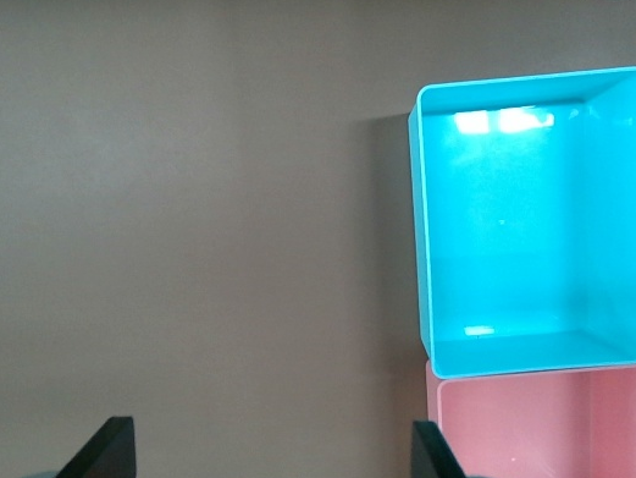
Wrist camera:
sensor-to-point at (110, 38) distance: 59.2 cm
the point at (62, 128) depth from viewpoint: 59.9 cm
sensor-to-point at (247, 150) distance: 60.2 cm
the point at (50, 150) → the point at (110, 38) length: 16.1 cm
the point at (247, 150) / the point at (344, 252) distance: 17.9 cm
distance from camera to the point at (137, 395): 62.5 cm
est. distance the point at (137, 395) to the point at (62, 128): 36.3 cm
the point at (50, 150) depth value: 60.1 cm
